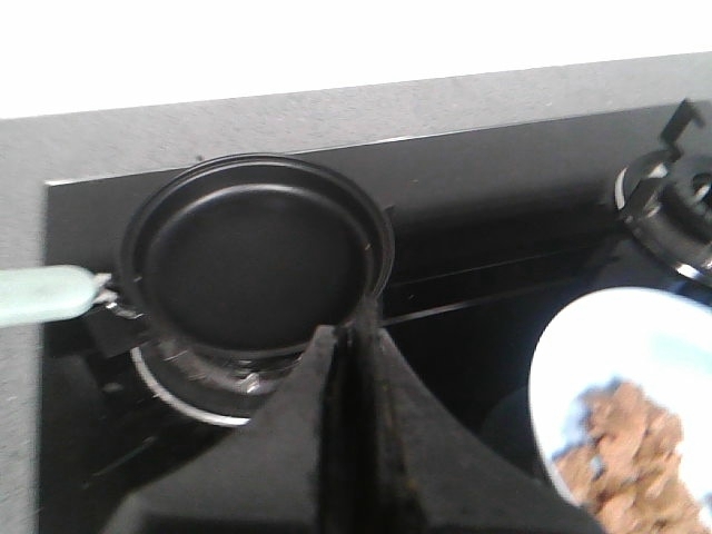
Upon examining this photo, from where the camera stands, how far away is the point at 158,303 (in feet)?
1.051

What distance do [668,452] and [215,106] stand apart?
0.485m

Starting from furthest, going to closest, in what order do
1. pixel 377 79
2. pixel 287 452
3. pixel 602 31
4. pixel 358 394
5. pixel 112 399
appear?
pixel 602 31, pixel 377 79, pixel 112 399, pixel 358 394, pixel 287 452

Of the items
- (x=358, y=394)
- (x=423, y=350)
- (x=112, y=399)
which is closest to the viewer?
(x=358, y=394)

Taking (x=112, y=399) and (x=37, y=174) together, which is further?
(x=37, y=174)

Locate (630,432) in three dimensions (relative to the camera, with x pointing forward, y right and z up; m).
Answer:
(0.312, 0.155, -0.108)

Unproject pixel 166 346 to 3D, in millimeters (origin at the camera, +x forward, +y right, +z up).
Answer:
(365, -127, -69)

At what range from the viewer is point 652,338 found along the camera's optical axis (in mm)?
359

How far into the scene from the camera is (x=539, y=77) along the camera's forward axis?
66.5 cm

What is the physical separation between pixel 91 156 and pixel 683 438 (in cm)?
50.4

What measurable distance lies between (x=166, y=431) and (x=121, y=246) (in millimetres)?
118

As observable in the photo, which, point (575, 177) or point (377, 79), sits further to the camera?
point (377, 79)

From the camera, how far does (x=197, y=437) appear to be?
0.341m

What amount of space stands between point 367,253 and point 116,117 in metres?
0.328

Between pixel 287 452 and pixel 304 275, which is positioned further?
pixel 304 275

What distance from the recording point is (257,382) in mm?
355

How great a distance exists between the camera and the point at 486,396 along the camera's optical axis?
37.3cm

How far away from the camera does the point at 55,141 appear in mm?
508

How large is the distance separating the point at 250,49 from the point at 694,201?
0.432 meters

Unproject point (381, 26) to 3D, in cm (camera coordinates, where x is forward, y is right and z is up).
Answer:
(56.8, 2.5, 22.4)

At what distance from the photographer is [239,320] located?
33.2 cm

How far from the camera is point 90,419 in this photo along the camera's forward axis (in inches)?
13.52

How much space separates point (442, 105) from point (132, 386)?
426 mm
